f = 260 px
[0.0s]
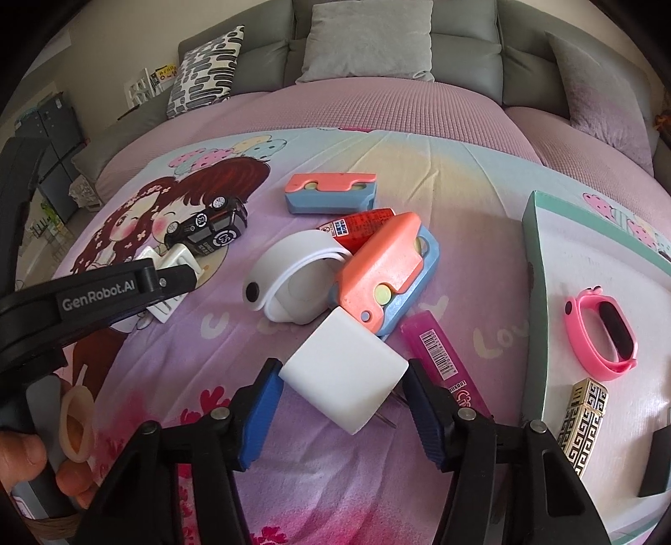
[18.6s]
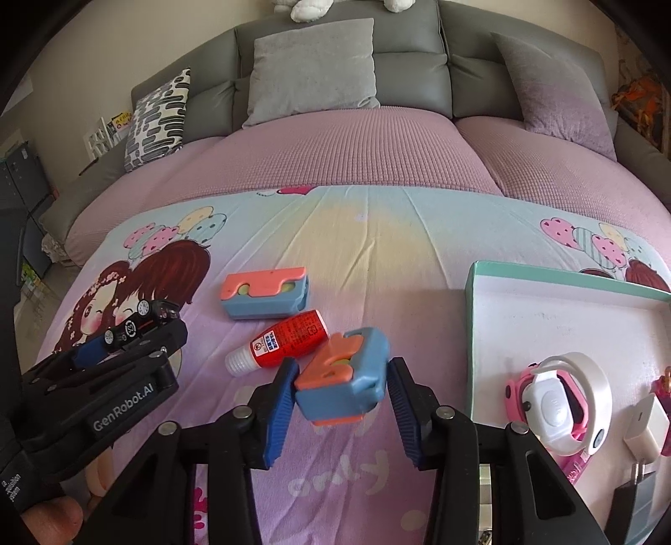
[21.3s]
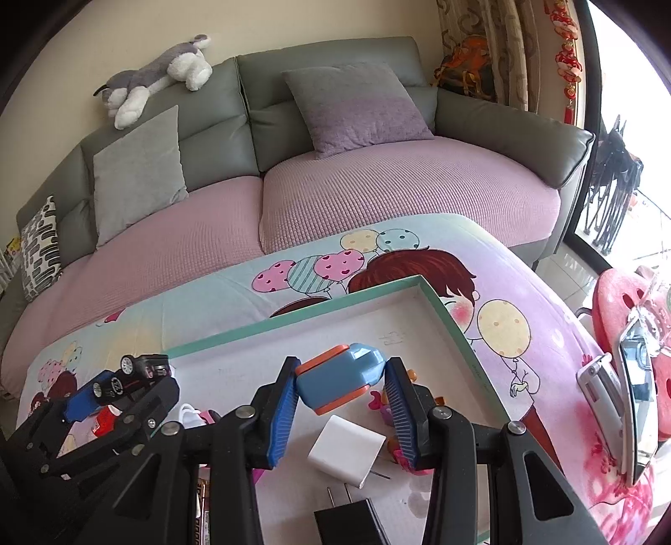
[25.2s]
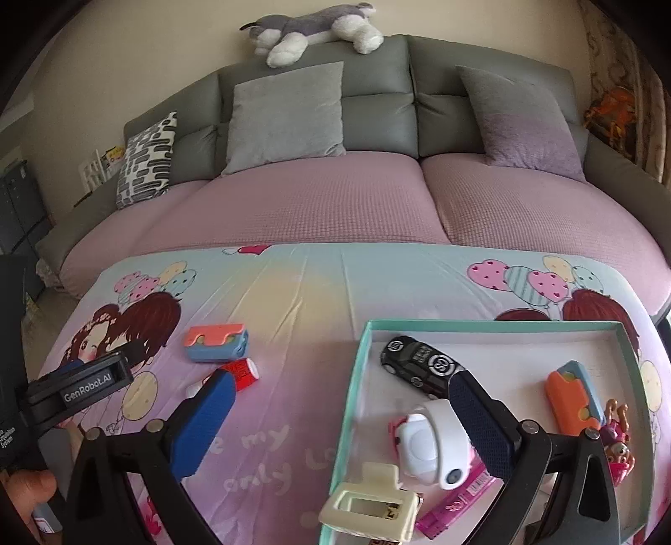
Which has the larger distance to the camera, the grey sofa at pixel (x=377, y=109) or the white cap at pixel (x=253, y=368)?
the grey sofa
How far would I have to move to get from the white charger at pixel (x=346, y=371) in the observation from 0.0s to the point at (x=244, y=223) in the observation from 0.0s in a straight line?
143 mm
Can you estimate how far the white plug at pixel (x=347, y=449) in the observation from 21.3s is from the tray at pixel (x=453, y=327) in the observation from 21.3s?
130 mm
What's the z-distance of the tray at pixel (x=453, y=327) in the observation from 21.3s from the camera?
205 mm
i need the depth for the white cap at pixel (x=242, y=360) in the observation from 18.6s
164 mm
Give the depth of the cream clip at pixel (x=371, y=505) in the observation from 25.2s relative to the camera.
134 mm
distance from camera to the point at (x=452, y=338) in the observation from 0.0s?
128 mm
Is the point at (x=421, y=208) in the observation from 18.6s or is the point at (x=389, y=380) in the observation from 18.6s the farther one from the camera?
the point at (x=421, y=208) in the observation from 18.6s
